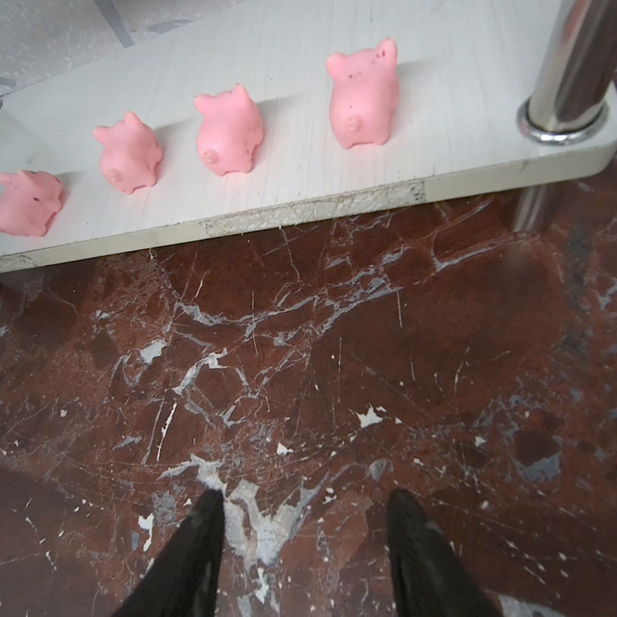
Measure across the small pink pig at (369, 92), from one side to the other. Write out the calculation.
Real size: about 3.0 cm
Edge pixels: (331, 95), (398, 91)
Size in the image = sqrt((398 - 331)^2 + (95 - 91)^2) = 67 px
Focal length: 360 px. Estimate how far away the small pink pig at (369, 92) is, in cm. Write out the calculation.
Depth = focal length * real size / size in the image = 360 * 3.0 / 67 = 16.1 cm
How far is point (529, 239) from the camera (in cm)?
19.8
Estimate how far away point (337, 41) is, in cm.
22.0
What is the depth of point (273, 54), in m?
0.237
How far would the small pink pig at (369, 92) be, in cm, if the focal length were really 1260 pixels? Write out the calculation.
Depth = focal length * real size / size in the image = 1260 * 3.0 / 67 = 56.4 cm
